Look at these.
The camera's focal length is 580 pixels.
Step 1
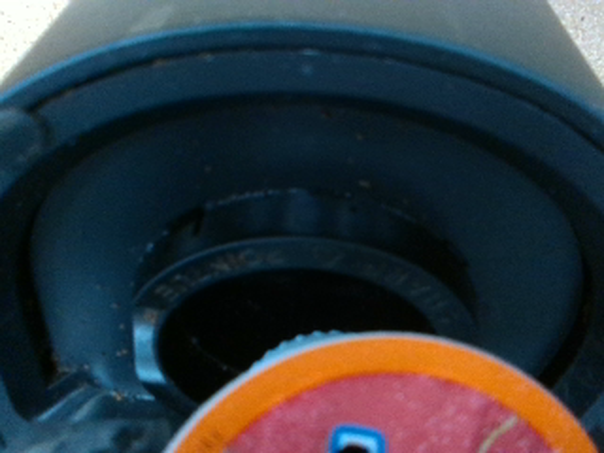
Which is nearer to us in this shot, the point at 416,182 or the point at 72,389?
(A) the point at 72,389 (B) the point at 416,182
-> (B)
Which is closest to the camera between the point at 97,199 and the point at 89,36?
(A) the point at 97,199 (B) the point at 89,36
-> (B)
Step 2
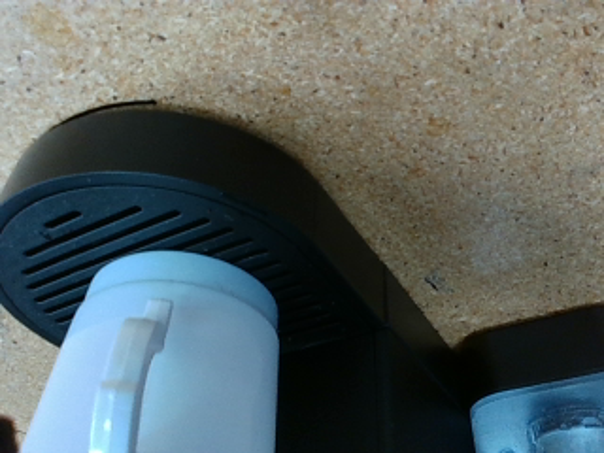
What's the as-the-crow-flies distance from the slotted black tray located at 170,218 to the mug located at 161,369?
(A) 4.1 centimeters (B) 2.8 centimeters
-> (A)
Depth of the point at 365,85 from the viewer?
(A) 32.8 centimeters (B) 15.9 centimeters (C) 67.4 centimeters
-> (B)
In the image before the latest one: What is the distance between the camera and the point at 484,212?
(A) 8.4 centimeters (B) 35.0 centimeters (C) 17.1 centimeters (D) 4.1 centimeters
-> (A)
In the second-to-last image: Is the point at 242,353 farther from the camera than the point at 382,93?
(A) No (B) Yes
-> (B)
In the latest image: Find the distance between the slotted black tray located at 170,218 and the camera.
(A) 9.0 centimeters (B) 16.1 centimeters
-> (B)
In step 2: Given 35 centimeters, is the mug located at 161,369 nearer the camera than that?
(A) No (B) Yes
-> (B)
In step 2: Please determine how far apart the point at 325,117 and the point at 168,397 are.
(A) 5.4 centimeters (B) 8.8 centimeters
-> (B)
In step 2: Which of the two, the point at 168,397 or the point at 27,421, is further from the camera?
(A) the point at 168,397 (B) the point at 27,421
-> (B)
